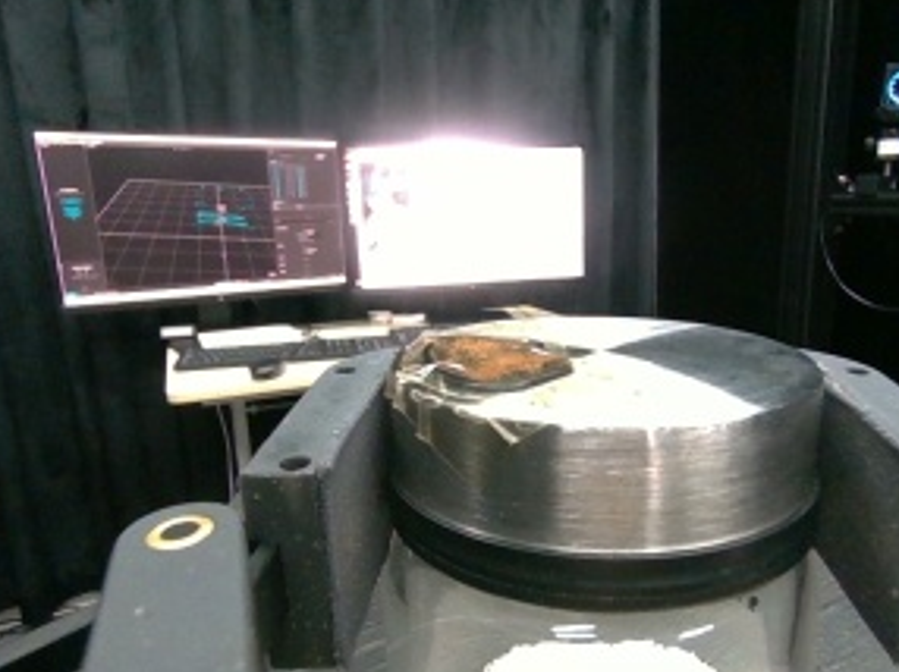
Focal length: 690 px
In reality, the monitor seen at (193, 218) is 38.9 cm wide.
The jar seen at (601, 607) and the brushed metal lid seen at (633, 456) sit about 1.7 cm from each other.
The z-distance from the camera to the jar is 7.3 cm.
Of the brushed metal lid and the monitor seen at (193, 218), the one in front from the camera's view is the brushed metal lid.
